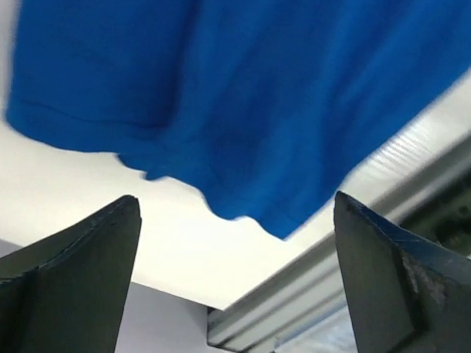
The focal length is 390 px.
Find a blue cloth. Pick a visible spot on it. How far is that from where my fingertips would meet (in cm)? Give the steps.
Where the fingertips would meet: at (235, 205), depth ≈ 14.9 cm
Blue cloth: at (244, 53), depth ≈ 18.2 cm
Forward = object depth - fingertip depth = 18.2 - 14.9 = 3.3 cm
Right of the fingertips ≈ 0.4 cm
Down from the fingertips ≈ -6.6 cm
Straight-line distance = √(forward² + right² + down²) = √(3.3² + 0.4² + (-6.6)²) = 7.4 cm
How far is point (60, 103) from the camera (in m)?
0.18
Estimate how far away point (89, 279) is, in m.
0.10
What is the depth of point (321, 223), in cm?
27.1
